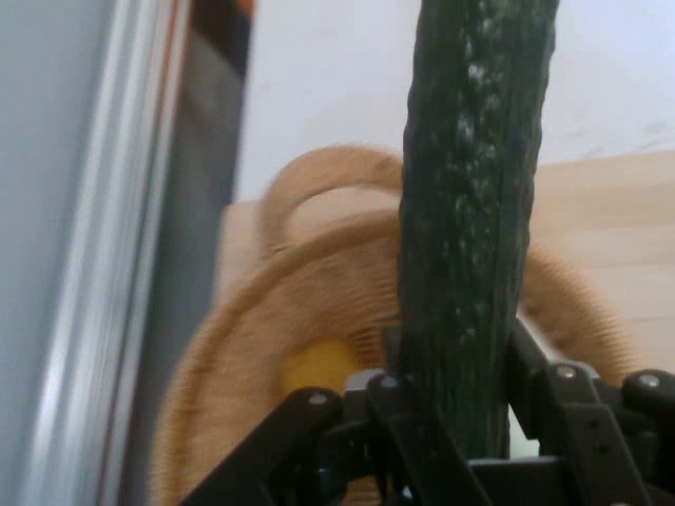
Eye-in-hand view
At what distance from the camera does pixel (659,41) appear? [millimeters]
437 mm
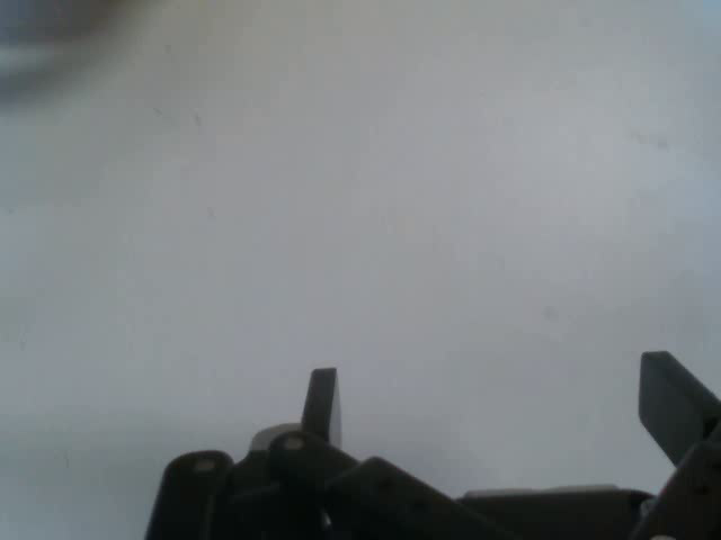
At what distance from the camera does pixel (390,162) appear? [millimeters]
357 mm
